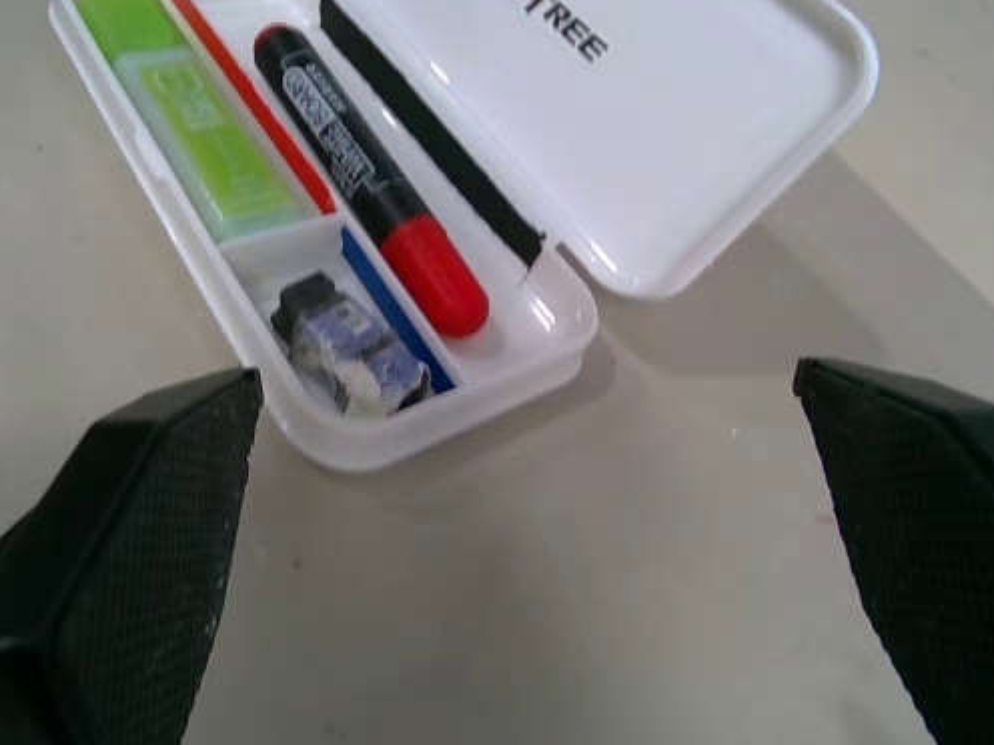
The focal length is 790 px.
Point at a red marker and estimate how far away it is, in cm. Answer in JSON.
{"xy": [371, 183], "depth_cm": 21.7}
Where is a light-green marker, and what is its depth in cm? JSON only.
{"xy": [177, 85], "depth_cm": 21.7}
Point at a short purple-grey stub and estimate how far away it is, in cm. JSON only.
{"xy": [339, 345], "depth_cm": 18.3}
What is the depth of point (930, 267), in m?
0.295
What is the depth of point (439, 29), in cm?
24.7
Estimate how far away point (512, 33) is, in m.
0.232
